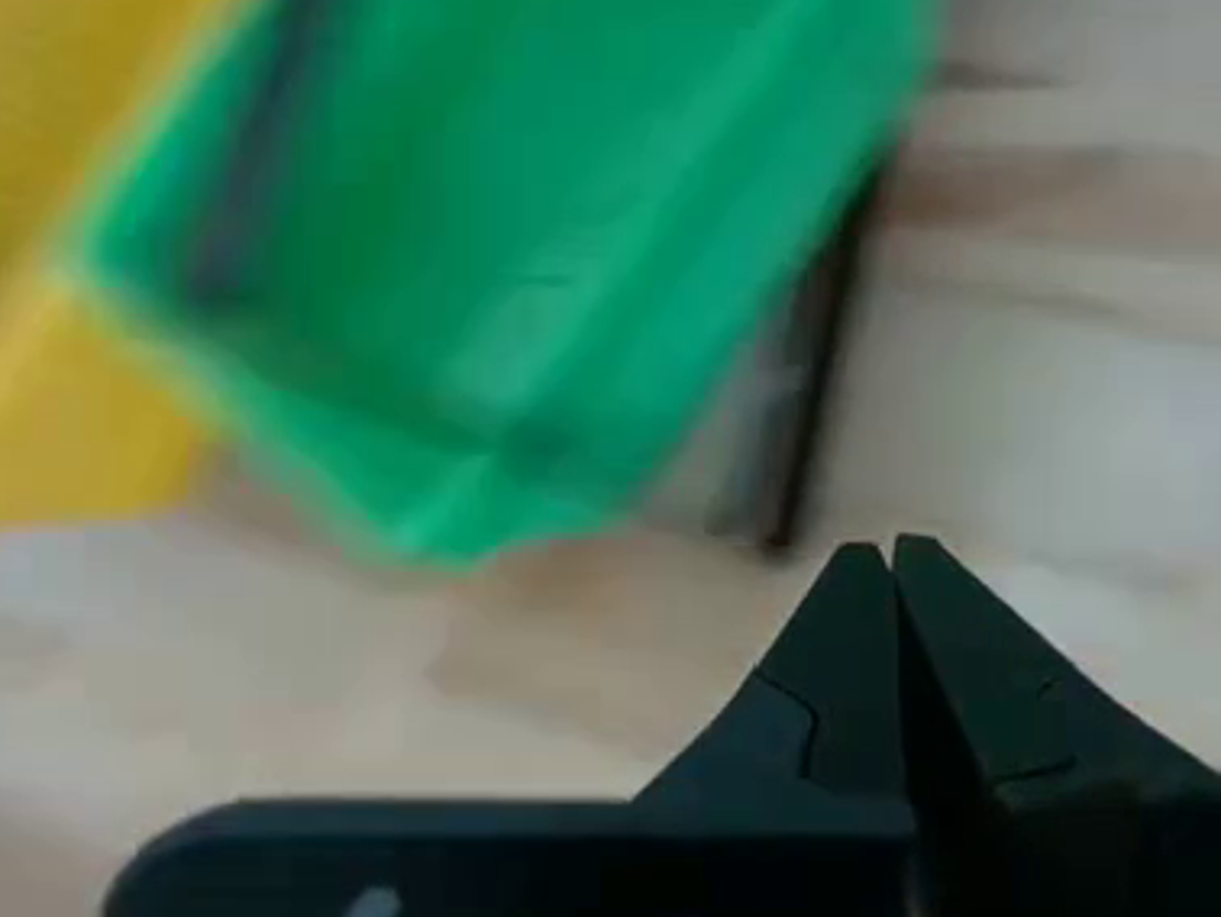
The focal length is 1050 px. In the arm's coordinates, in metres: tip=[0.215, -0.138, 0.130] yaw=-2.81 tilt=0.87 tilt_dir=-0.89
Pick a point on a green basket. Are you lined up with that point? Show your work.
Green basket: pixel (563, 179)
Spot straight below the gripper: (1067, 756)
Error right in the image: about -0.102 m
Error up in the image: about 0.140 m
Image right, in the arm's axes = (cos(yaw), sin(yaw)) = (cos(-2.81), sin(-2.81)) = (-0.946, -0.326)
Image up, in the arm's axes = (-sin(yaw), cos(yaw)) = (0.326, -0.946)
Move = error right * image right + error up * image up = -0.102 * (-0.946, -0.326) + 0.140 * (0.326, -0.946) = (0.142, -0.099) m
Goal = tip + move = (0.215, -0.138) + (0.142, -0.099) = (0.357, -0.237) m
Distance to move = sqrt(0.142^2 + (-0.099)^2) = 0.173 m
Lined up (within 0.02 m)? 0.173 >= 0.02, so no
